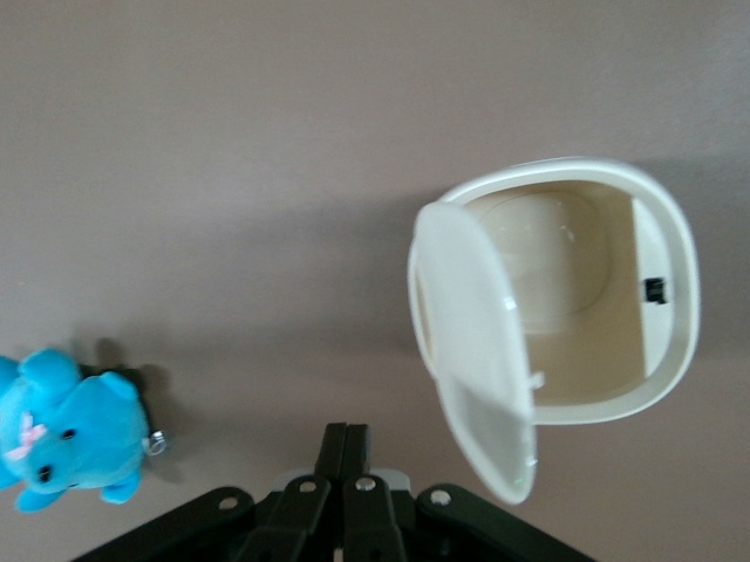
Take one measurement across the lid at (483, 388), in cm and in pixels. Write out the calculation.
Physical span ≈ 13.3 cm
Edge pixels: (437, 203), (512, 503)
Span in the image = √((512 - 437)² + (503 - 203)²) = 309 px
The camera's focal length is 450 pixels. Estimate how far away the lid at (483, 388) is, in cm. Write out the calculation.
Distance from the camera = focal length × physical span / span in the image = 450 × 13.3 / 309 = 19.4 cm
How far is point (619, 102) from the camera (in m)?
0.306
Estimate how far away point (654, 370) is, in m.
0.216
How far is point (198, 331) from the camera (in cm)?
47.2
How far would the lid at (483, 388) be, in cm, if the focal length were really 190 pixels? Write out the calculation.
Distance from the camera = focal length × physical span / span in the image = 190 × 13.3 / 309 = 8.2 cm
